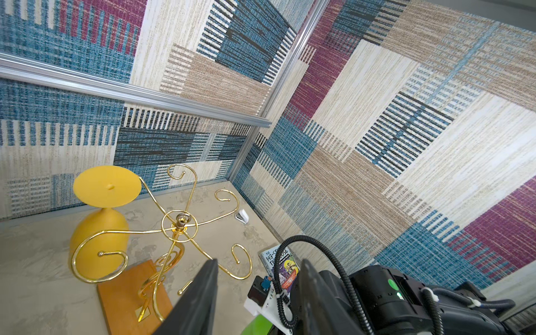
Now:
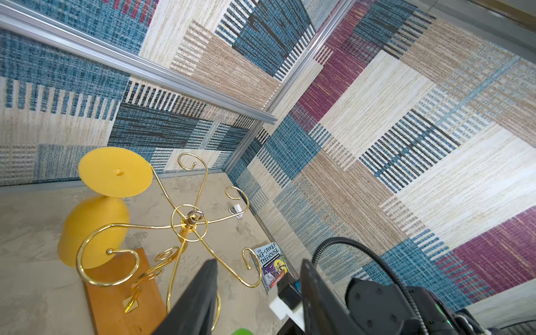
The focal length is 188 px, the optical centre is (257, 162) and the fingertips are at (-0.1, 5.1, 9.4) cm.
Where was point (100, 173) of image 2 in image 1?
[93, 189]
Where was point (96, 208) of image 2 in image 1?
[95, 221]
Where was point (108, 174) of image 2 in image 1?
[101, 189]
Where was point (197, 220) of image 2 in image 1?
[186, 223]
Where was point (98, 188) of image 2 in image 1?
[92, 202]
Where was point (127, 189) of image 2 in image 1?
[118, 200]
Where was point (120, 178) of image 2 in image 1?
[111, 192]
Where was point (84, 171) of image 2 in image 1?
[79, 189]
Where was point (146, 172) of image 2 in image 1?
[135, 183]
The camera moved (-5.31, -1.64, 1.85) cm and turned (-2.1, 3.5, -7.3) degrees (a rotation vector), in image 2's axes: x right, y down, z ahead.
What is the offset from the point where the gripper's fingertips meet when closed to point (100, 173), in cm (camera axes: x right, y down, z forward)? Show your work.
Same point in image 1: (93, 189)
Lens distortion: small
With the camera's turn undone = (93, 189) rotated by (2.1, -3.5, 7.3) degrees = (70, 160)
Shift in x = 70 - 100 = -30 px
Pixels from centre = 70 - 257 = -187 px
Depth = (focal length · move right - pixels from centre · move ahead) / shift = (188 · (-5.31) - (-187) · 1.85) / (-30) = (-998.28 - (-345.95)) / (-30) = -652.33 / (-30) = 21.7 cm
Right of the camera = (x - centre x) · depth / focal length = (100 - 257) · 21.7 / 188 = -18.1 cm
Down from the camera = (y - centre y) · depth / focal length = (173 - 162) · 21.7 / 188 = 1.3 cm
Offset = (right, down, depth) - fingertips = (-18.1, 1.3, 21.7) - (-0.1, 5.1, 9.4) = (-18.0, -3.8, 12.3) cm
If I closed now, would that point be between the fingertips? no
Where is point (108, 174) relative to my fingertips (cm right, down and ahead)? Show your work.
Same point in image 1: (101, 189)
Lens distortion: small
With the camera's turn undone = (101, 189) rotated by (2.1, -3.5, 7.3) degrees = (79, 162)
Shift in x = 79 - 108 = -29 px
Pixels from centre = 79 - 257 = -178 px
Depth = (focal length · move right - pixels from centre · move ahead) / shift = (188 · (-5.31) - (-178) · 1.85) / (-29) = (-998.28 - (-329.3)) / (-29) = -668.98 / (-29) = 23.1 cm
Right of the camera = (x - centre x) · depth / focal length = (108 - 257) · 23.1 / 188 = -18.3 cm
Down from the camera = (y - centre y) · depth / focal length = (174 - 162) · 23.1 / 188 = 1.5 cm
Offset = (right, down, depth) - fingertips = (-18.3, 1.5, 23.1) - (-0.1, 5.1, 9.4) = (-18.2, -3.6, 13.7) cm
If I closed now, would that point be between the fingertips? no
